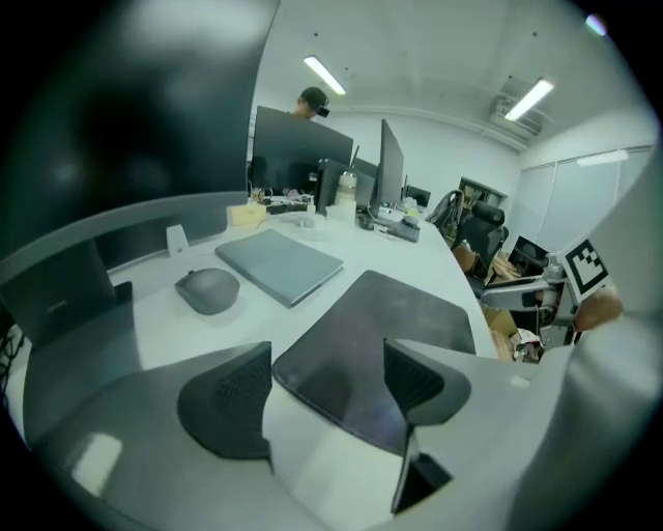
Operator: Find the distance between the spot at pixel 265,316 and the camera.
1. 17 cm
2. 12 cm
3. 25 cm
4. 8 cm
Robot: 1
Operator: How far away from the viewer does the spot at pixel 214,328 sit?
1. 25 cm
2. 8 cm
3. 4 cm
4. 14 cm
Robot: 4
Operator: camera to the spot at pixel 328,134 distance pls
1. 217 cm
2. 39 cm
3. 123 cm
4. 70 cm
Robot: 4
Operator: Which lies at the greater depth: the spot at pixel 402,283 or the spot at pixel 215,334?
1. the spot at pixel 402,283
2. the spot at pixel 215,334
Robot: 1
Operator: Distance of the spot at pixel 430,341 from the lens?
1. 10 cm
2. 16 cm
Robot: 2
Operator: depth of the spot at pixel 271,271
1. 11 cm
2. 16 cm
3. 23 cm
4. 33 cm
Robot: 3
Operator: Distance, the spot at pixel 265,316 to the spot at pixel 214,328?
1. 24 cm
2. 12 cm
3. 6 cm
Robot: 3
